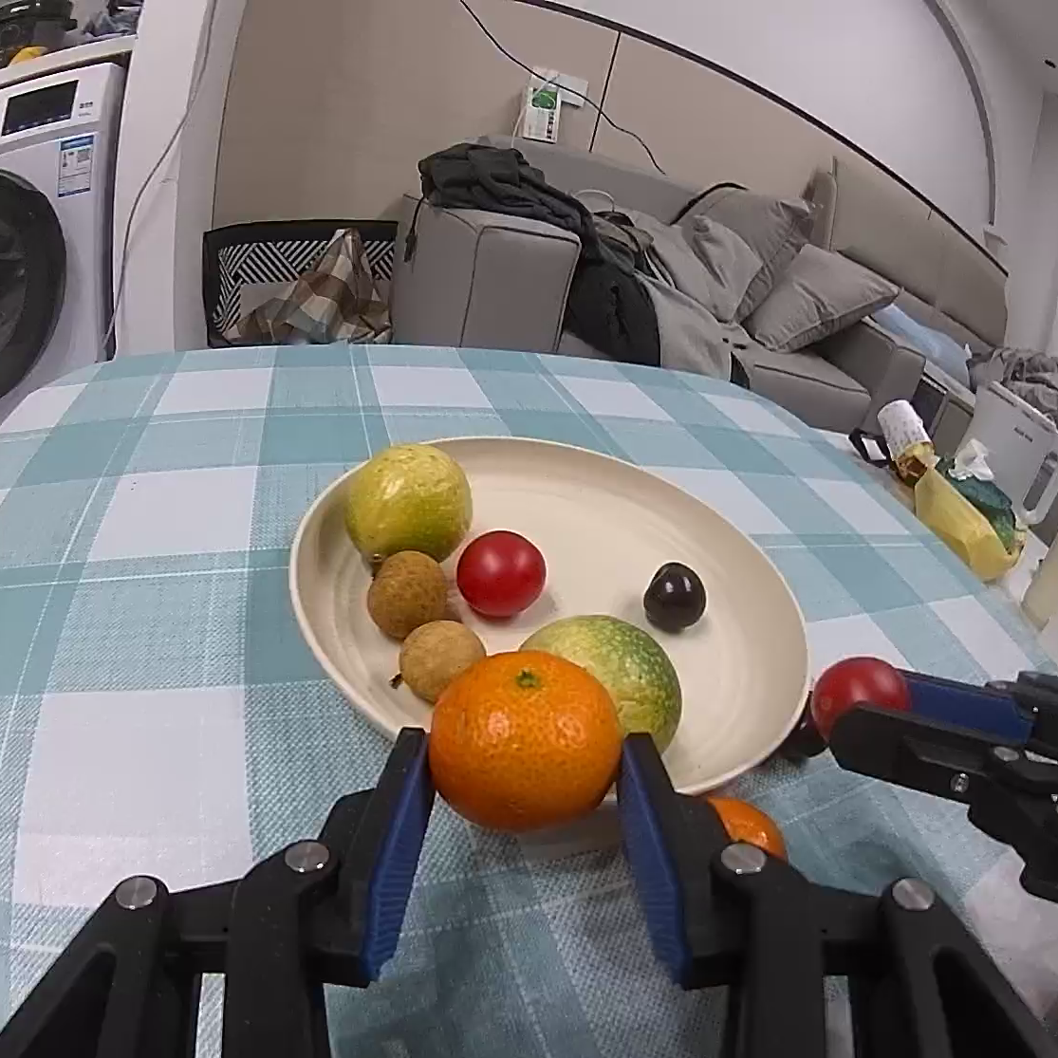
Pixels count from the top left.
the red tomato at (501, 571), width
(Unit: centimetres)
It measures about 3.1 centimetres.
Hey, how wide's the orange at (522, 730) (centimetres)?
Roughly 3.7 centimetres.
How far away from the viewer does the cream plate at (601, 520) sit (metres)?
The camera is 0.280 metres from the cream plate at (601, 520).
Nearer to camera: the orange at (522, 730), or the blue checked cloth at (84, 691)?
The orange is closer.
